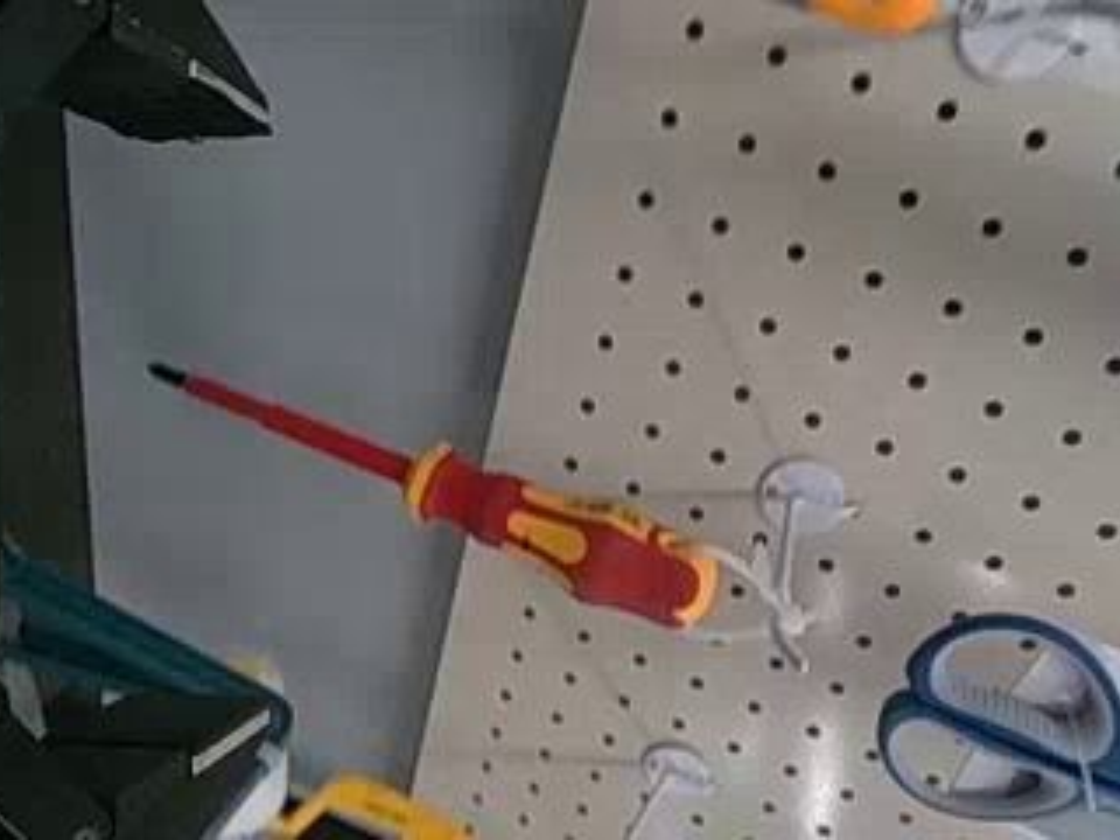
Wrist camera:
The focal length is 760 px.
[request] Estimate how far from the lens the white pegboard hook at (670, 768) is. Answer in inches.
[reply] 15.0 inches from the camera.
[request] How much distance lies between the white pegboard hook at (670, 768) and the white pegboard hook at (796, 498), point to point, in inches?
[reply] Close to 6.7 inches.
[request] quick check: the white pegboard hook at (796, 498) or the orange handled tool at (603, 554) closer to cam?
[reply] The orange handled tool is nearer.
